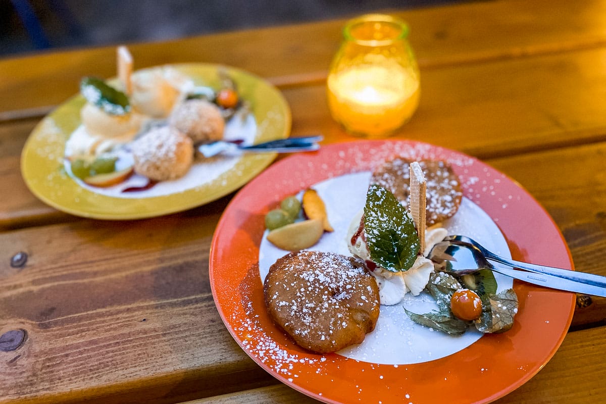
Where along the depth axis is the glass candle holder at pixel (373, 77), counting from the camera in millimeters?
approximately 598 mm
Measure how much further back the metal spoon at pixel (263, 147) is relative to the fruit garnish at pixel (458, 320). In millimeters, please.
approximately 168 mm
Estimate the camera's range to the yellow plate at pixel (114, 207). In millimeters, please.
approximately 525 mm
